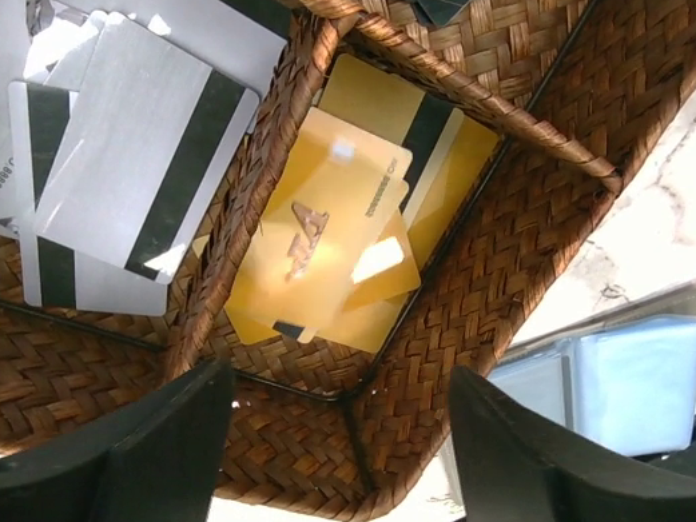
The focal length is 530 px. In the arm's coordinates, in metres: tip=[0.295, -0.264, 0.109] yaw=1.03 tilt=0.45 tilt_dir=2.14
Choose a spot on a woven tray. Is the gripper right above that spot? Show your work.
Woven tray: at (16, 378)
Spot straight below the gripper: (301, 267)
Offset right in the image ≈ -0.104 m
Offset up in the image ≈ -0.017 m
Image right, in the arm's axes = (cos(yaw), sin(yaw)) = (cos(1.03), sin(1.03)) = (0.515, 0.857)
Image up, in the arm's axes = (-sin(yaw), cos(yaw)) = (-0.857, 0.515)
Move = offset right × image right + offset up × image up = -0.104 × (0.515, 0.857) + (-0.017) × (-0.857, 0.515) = (-0.039, -0.098) m
Goal = tip + move = (0.295, -0.264) + (-0.039, -0.098) = (0.256, -0.362) m
Length of the move = √((-0.039)² + (-0.098)²) = 0.105 m
Lined up (within 0.02 m)? 0.105 ≥ 0.02, so no
